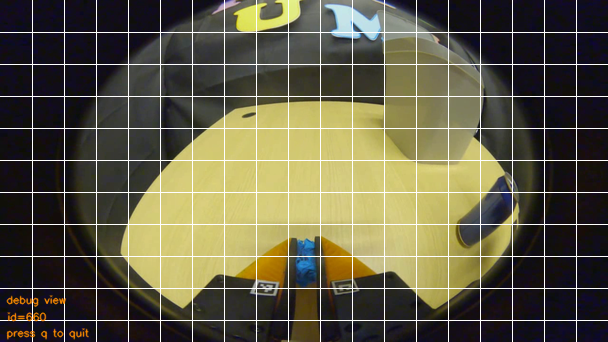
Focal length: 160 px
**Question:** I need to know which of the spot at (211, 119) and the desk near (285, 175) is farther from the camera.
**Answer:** the spot at (211, 119)

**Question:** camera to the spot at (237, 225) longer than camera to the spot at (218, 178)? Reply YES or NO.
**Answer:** NO

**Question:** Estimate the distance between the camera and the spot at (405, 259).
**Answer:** roughly 12.2 centimetres

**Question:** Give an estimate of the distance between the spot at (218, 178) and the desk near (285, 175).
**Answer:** roughly 12.8 centimetres

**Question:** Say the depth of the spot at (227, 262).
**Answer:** roughly 13.8 centimetres

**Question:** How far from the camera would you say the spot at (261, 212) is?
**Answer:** roughly 19.4 centimetres

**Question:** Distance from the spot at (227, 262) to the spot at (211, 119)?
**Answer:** roughly 88.3 centimetres

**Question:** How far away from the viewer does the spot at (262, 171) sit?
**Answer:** roughly 25.8 centimetres

